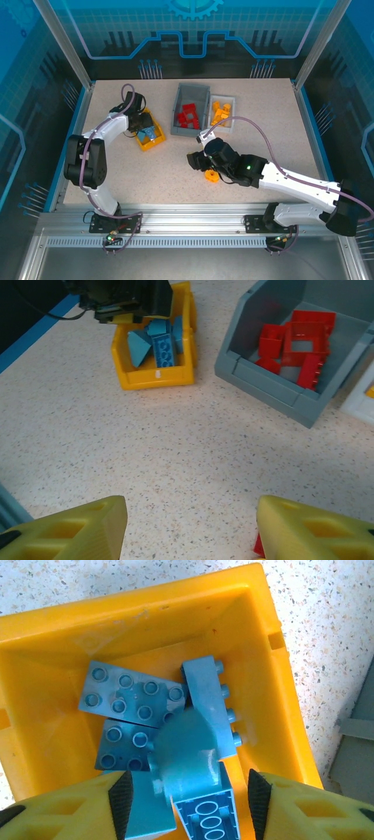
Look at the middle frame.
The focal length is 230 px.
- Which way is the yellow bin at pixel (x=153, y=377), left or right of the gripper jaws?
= left
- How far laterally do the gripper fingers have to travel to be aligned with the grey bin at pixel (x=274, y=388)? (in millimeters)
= right: 106
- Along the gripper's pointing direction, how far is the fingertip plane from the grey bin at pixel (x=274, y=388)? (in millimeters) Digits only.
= 207
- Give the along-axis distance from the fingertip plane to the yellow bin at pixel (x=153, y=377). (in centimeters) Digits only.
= 28.0
